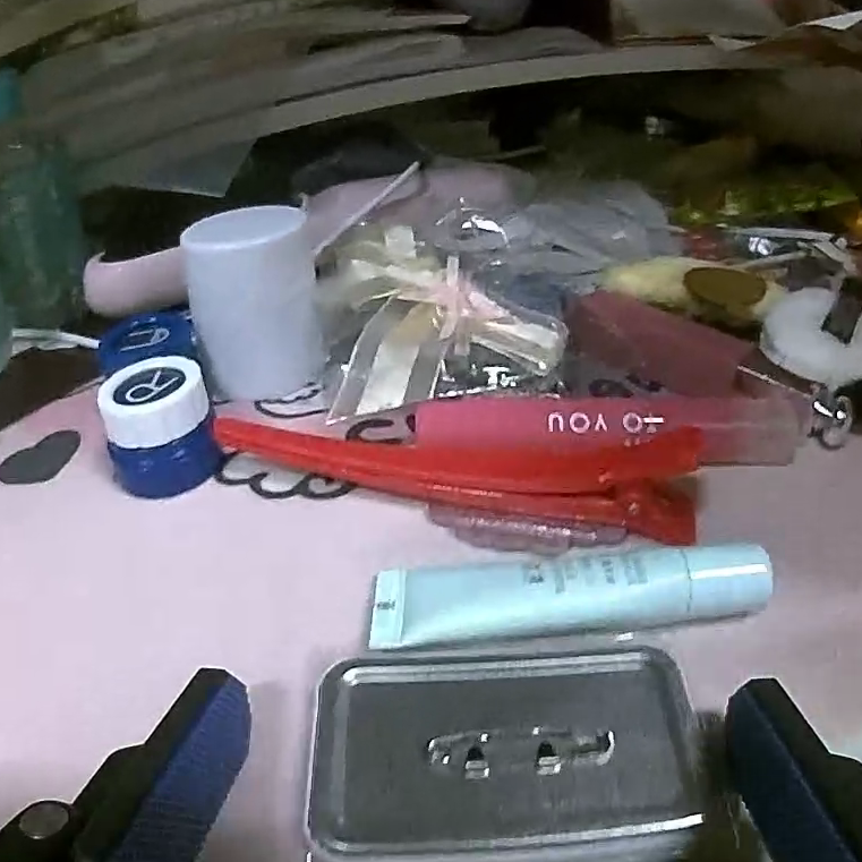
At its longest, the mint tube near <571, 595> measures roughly 83 millimeters.
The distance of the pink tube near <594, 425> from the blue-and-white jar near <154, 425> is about 109 millimeters.
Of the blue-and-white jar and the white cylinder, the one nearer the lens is the blue-and-white jar.
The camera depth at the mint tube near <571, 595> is 133 millimeters.
